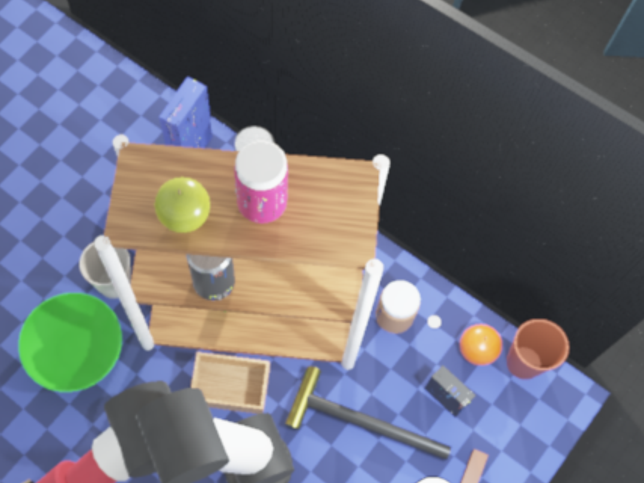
* **Euclidean pixel (275, 349)–the box near (448, 391) (m):** 0.31
* **depth of the cup near (537, 349) (m):** 1.58
* **the jar near (261, 181) z-depth (m):** 1.08
* **lens-to-box near (448, 391) distance (m):** 1.47
* **front-most of pixel (640, 477), pixel (389, 14):** pixel (389, 14)
